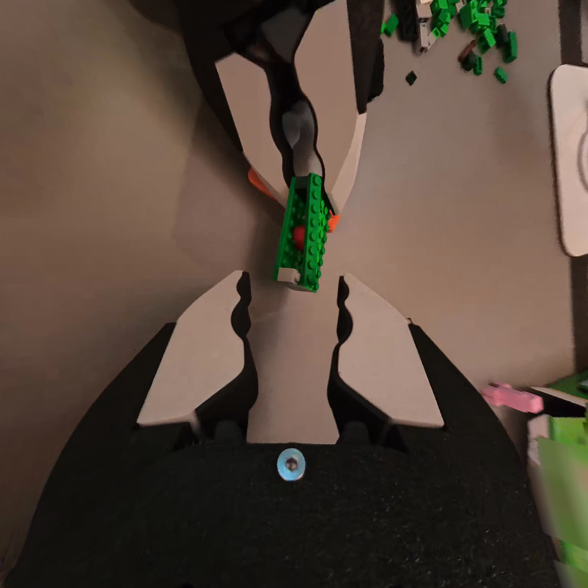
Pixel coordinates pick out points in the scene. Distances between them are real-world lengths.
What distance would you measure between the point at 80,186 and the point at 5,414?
13.0 cm

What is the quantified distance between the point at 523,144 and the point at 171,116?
0.359 metres

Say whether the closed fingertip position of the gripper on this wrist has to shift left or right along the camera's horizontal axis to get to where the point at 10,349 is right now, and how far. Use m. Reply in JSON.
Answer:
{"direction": "left", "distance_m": 0.151}

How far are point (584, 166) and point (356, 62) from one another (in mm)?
388

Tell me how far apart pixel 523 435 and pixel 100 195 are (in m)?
0.468

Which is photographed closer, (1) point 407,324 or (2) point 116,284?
(1) point 407,324

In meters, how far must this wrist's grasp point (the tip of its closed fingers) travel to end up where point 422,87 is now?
0.228

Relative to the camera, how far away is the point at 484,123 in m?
0.253

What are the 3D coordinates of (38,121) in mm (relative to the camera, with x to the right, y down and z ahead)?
(-138, -93, 133)

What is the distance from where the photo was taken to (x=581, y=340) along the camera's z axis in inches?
13.04

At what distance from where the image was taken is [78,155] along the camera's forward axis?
0.459ft

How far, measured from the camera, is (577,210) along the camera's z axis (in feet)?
1.020

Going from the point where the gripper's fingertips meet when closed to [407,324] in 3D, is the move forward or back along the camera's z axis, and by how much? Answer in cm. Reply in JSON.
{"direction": "back", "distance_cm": 5.2}

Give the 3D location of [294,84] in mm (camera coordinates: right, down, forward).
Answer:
(0, -135, 159)

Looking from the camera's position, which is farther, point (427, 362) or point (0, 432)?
point (0, 432)

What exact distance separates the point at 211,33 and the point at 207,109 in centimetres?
4.7

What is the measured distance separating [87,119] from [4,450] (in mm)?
186

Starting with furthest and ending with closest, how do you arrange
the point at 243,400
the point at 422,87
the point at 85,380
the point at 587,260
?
the point at 587,260 > the point at 422,87 > the point at 85,380 > the point at 243,400

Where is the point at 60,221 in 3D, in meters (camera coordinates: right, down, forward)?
(-0.130, -0.041, 0.138)

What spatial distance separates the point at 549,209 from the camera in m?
0.297

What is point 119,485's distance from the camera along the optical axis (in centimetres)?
4.9

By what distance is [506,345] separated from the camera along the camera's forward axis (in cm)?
27.6

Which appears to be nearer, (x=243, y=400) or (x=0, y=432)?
(x=243, y=400)

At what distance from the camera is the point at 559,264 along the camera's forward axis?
30.8cm

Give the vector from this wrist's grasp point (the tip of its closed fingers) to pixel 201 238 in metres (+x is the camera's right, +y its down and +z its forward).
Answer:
(-0.061, -0.027, 0.020)

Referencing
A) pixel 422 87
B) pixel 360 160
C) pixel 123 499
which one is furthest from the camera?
pixel 422 87

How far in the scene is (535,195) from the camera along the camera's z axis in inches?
11.27
